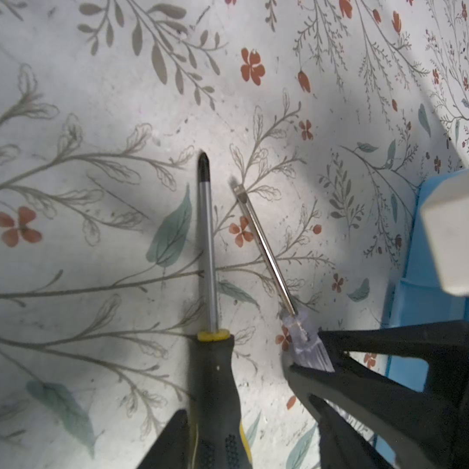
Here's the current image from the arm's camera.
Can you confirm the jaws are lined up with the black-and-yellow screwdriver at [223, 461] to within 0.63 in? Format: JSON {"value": false}
